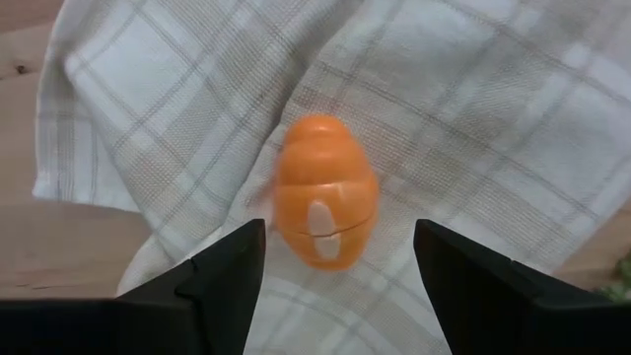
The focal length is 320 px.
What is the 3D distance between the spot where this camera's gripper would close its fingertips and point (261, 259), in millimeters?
30

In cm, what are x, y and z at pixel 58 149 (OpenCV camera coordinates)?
(-13.8, -1.6, 16.8)

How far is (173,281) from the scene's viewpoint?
64 millimetres

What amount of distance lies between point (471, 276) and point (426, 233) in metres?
0.024

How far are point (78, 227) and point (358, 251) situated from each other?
17.6 cm

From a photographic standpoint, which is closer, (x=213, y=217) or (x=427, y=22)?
(x=427, y=22)

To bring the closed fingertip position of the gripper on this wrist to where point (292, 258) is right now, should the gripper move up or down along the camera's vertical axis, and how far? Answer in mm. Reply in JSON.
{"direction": "down", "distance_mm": 21}

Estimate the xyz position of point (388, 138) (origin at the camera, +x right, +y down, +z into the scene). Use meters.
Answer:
(0.031, -0.018, 0.138)

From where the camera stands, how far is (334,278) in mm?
170

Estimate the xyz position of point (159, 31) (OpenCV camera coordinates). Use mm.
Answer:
(-73, -69, 147)

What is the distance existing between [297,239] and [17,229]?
195 mm

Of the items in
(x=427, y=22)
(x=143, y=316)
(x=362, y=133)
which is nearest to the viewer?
(x=143, y=316)

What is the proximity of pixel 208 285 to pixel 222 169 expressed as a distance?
8.8 centimetres

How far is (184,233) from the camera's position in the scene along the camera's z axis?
0.510ft

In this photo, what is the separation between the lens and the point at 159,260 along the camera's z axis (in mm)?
165

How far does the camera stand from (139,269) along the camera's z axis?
157 mm

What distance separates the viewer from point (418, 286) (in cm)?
16.0

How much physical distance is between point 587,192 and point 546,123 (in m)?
0.035

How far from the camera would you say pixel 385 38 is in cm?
11.9

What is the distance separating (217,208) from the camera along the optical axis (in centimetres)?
15.0

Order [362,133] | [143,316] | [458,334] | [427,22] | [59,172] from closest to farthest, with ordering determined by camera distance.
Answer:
1. [143,316]
2. [458,334]
3. [427,22]
4. [362,133]
5. [59,172]

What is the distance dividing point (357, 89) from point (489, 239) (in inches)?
3.56

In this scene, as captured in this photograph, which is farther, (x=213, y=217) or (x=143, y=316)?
(x=213, y=217)

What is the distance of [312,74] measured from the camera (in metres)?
0.128

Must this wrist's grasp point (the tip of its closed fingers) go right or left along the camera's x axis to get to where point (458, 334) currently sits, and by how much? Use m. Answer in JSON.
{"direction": "right", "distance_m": 0.026}

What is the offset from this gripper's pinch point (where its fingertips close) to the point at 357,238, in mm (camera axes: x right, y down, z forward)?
(6, 4, 16)

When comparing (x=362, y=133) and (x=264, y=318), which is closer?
(x=362, y=133)
